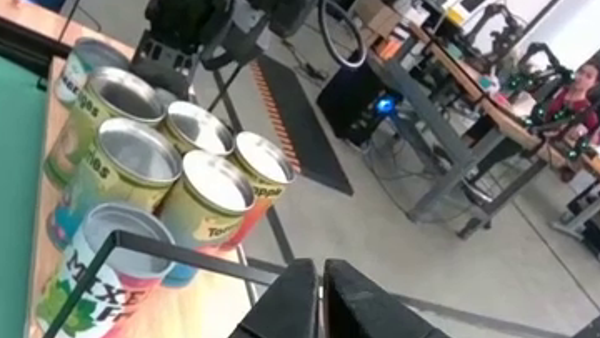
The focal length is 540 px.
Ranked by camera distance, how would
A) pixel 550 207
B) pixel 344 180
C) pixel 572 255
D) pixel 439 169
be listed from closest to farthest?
pixel 344 180, pixel 439 169, pixel 572 255, pixel 550 207

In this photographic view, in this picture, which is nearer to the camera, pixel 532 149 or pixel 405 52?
pixel 532 149

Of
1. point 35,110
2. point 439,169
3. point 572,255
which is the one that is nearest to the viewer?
point 35,110

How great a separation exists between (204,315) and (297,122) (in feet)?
9.73

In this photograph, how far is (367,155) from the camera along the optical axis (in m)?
3.65

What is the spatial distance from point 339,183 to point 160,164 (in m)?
2.67

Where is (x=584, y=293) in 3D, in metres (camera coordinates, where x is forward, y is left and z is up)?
(4.037, -2.103, -0.929)

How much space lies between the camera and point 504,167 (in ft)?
12.34

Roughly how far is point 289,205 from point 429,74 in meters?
1.82

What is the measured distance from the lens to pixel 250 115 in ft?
9.99

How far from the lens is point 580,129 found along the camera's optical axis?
3.34 meters

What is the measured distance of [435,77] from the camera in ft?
12.53

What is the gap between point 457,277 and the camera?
10.006ft

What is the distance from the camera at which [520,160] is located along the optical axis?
3.71m

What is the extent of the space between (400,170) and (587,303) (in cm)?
188.8

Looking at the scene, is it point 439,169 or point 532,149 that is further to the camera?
point 439,169

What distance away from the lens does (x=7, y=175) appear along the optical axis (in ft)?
1.55

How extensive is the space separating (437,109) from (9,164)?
3183mm

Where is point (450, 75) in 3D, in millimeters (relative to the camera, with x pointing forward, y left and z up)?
(3658, -991, 612)

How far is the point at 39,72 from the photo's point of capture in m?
0.62

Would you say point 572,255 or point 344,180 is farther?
point 572,255

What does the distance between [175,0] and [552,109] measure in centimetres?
316.4

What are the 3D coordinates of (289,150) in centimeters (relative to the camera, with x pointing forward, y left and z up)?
(298.3, 6.3, 9.7)
